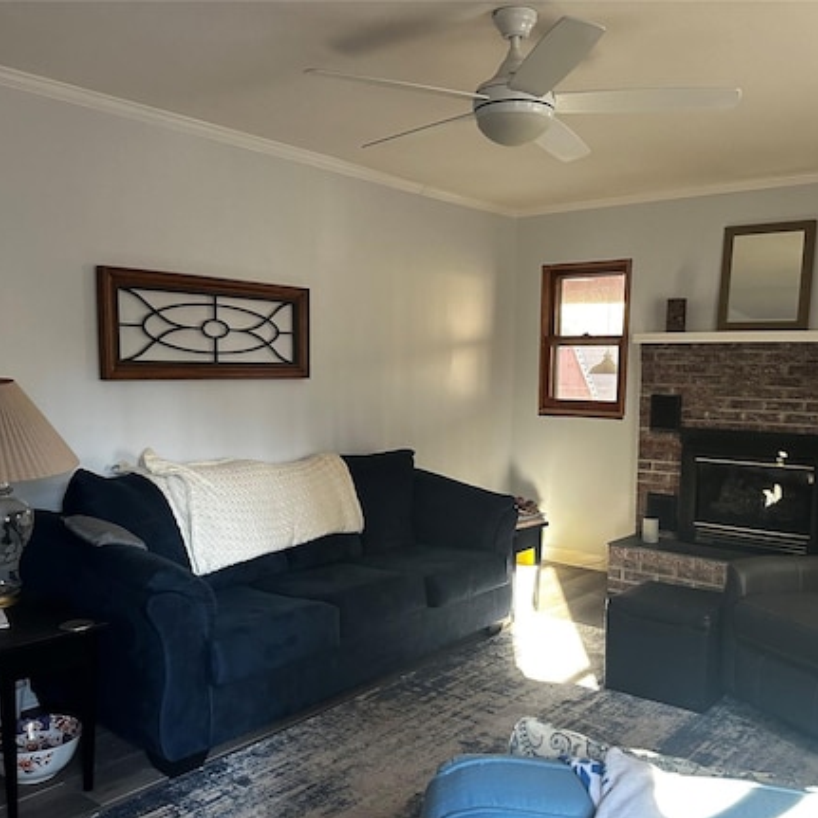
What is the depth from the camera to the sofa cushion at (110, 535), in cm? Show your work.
Opposite edges: (64, 523), (147, 546)
Real size across the view ≈ 31.0 cm
Size in pixels = √((147 - 64)² + (546 - 523)²) = 86 px
Focal length ≈ 840 px
Distance from the camera = focal length × real size / size in pixels = 840 × 31.0 / 86 = 302.8 cm
